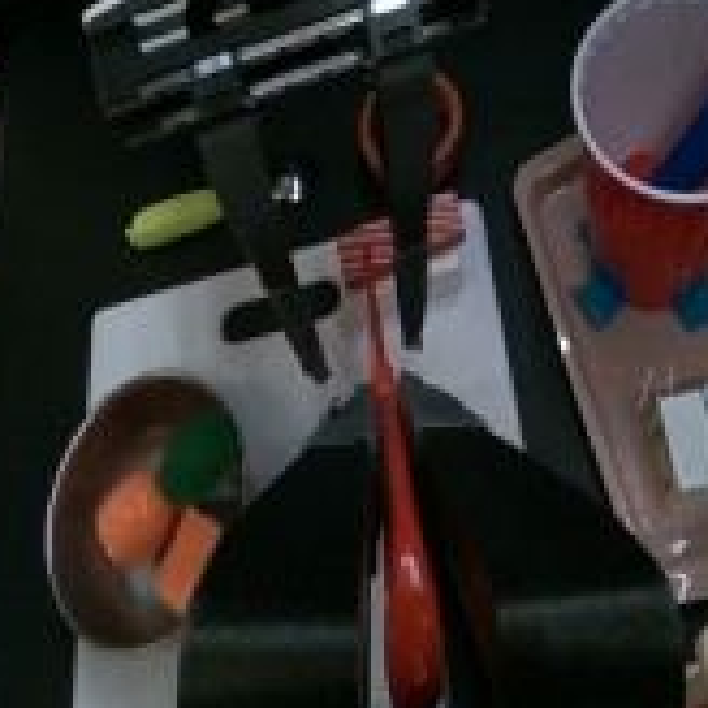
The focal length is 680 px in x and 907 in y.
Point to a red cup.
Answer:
(675,140)

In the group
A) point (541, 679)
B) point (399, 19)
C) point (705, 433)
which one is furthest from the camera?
point (705, 433)

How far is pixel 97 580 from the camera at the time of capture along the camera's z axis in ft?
1.303

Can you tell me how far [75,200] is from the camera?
56.0 cm

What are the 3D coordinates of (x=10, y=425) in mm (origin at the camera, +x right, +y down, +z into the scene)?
(-250, 39, 490)

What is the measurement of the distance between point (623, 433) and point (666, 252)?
0.085 metres

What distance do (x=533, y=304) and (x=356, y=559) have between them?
0.370 m

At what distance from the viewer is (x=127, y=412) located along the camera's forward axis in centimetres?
41.3

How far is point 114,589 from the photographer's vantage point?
1.322 feet

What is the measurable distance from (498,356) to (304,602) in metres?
0.362

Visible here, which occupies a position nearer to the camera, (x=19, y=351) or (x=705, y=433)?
(x=705, y=433)

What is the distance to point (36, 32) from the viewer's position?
66.3 centimetres

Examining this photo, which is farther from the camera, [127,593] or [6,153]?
[6,153]

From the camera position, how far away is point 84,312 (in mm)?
513

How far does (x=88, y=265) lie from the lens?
53.1 centimetres

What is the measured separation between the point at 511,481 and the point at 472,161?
408 millimetres

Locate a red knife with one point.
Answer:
[403,494]

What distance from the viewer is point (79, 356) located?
1.638ft

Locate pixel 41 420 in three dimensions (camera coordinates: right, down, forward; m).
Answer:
(-0.225, 0.036, 0.486)
